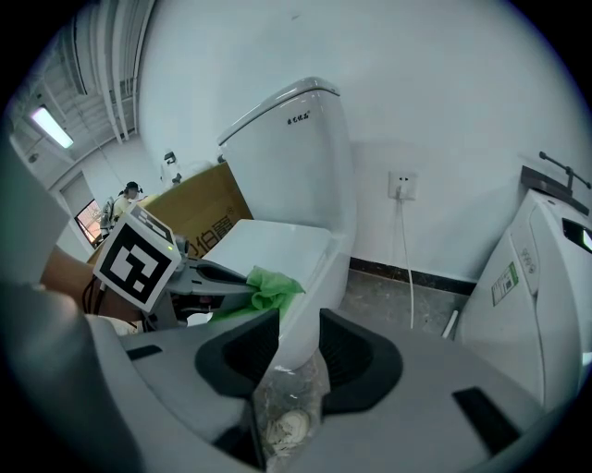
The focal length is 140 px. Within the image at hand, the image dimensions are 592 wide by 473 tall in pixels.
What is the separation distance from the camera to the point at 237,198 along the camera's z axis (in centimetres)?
57.2

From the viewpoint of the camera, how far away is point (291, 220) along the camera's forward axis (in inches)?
15.88

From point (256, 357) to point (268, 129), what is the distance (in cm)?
36.7

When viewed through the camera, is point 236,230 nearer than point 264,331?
No

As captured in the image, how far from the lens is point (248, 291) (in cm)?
18.3

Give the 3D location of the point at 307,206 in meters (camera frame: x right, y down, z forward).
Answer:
(0.025, -0.082, 0.339)

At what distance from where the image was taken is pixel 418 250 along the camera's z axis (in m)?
0.441

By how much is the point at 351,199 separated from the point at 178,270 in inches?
14.95

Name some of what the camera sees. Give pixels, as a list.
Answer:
- crumpled clear plastic wrapper (288, 407)

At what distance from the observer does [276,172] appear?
0.323 meters

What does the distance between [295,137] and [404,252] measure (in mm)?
568

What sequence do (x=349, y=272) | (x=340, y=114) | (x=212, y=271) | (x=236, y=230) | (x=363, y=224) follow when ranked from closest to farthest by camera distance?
(x=212, y=271) < (x=340, y=114) < (x=236, y=230) < (x=363, y=224) < (x=349, y=272)

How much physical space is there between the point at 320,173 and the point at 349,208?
13.0 centimetres

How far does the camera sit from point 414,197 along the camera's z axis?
349 millimetres

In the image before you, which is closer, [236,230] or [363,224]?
[236,230]

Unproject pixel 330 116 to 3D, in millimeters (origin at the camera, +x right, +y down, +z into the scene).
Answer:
(60, -224, 202)

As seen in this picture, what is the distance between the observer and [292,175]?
305 mm

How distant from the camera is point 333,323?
0.085 metres
